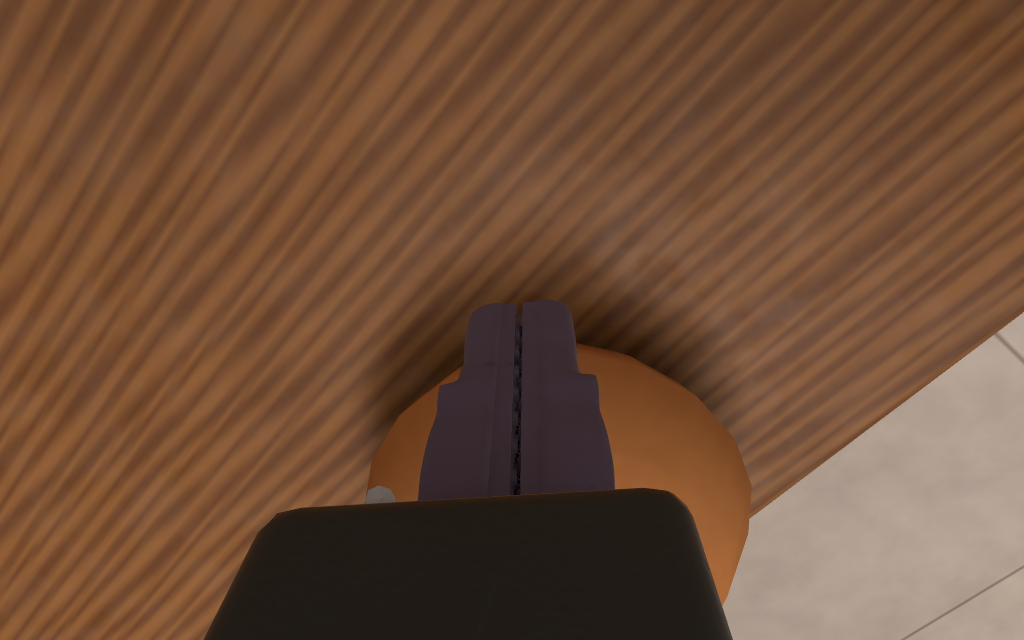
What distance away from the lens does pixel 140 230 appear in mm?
491

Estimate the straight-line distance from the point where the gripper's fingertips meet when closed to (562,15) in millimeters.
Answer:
313

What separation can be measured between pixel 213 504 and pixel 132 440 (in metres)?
0.086

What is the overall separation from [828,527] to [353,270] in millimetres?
1581

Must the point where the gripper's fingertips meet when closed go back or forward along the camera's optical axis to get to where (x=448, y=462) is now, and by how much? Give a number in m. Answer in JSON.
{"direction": "back", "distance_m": 0.061}

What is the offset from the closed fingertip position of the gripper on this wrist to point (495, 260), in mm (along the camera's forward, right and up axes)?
(323, -14, 45)

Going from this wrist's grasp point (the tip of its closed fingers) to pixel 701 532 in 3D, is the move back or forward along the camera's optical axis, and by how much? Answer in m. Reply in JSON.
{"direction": "forward", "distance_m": 0.254}

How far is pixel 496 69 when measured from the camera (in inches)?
17.09

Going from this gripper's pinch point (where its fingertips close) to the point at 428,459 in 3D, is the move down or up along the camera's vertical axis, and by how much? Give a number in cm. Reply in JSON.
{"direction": "down", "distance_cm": 1.9}

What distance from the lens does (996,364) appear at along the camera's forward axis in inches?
58.13

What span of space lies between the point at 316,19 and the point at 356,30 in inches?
0.97

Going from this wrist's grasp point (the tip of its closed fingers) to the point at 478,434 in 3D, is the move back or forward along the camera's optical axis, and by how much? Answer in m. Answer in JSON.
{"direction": "back", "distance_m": 0.055}

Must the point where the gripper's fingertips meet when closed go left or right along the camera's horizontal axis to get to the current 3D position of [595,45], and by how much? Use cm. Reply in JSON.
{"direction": "right", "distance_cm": 4.9}

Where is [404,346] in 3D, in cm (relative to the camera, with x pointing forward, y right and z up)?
(52.6, -8.1, -2.0)

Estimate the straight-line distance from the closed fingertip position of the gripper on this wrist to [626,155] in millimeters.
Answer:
316

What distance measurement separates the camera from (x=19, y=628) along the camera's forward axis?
685 millimetres

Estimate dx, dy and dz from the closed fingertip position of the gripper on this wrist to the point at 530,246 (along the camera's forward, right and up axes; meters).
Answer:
(0.318, 0.010, 0.055)

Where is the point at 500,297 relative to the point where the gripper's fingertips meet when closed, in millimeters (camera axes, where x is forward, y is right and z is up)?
(336, -11, 20)

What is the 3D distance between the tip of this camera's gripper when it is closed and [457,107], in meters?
0.312

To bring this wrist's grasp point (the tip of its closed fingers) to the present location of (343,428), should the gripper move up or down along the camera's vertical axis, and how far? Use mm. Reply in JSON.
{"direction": "down", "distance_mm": 84}
